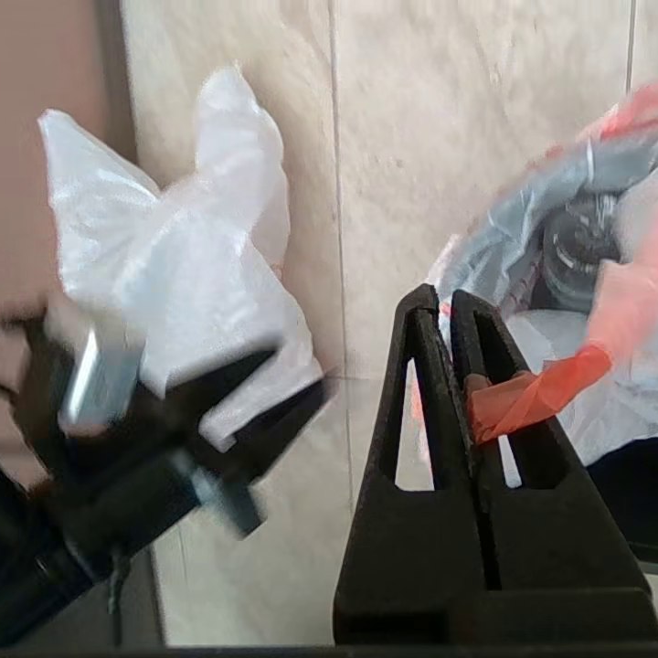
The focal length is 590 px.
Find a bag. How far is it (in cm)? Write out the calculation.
Pixel: (174, 252)
Endpoints: (61, 281), (286, 244)
Size in the image = √((286 − 61)² + (281 − 244)²) = 228 px
Actual size ≈ 24.9 cm
Distance = focal length × actual size / size in the image = 590 × 24.9 / 228 = 64.4 cm
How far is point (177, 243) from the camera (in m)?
0.585
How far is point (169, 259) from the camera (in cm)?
59.3
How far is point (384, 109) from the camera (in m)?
0.623
